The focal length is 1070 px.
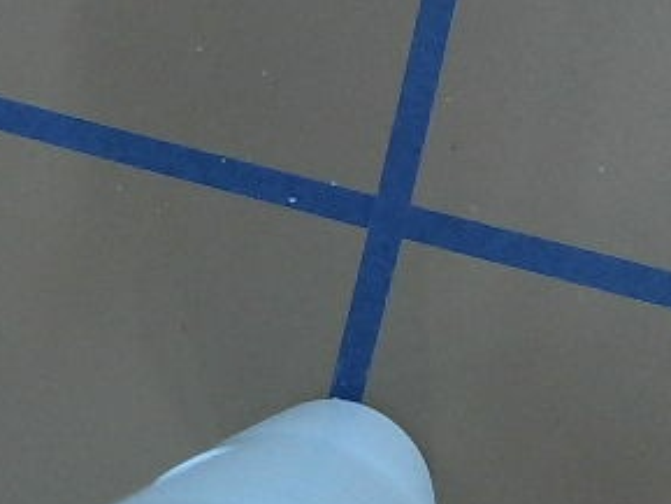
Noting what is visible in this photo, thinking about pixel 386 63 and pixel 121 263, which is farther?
pixel 121 263

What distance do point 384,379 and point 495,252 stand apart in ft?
0.161

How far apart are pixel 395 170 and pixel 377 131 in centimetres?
1.2

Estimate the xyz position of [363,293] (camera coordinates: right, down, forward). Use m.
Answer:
(0.008, 0.012, 0.310)

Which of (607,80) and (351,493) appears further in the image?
(607,80)

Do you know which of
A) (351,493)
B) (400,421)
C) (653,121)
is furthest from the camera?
(400,421)

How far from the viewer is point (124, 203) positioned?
321 millimetres

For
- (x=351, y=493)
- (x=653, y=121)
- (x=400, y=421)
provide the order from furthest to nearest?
(x=400, y=421) > (x=653, y=121) > (x=351, y=493)

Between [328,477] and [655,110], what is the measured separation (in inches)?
5.57

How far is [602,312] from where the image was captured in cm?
29.8

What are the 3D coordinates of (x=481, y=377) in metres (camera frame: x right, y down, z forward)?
(0.041, 0.035, 0.306)

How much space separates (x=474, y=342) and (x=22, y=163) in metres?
0.146

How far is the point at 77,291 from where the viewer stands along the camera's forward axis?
0.327 meters

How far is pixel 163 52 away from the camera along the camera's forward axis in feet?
1.029

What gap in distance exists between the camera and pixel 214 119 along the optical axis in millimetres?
313

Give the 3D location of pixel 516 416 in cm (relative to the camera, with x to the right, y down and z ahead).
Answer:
(5.1, 4.6, 30.6)

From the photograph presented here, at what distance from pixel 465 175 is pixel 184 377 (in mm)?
103

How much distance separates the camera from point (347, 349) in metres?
0.313

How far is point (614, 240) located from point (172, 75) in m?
0.135

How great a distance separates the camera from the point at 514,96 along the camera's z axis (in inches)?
11.64

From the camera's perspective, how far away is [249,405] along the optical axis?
1.050 ft

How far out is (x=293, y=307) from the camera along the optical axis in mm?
314

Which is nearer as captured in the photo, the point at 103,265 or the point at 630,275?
the point at 630,275
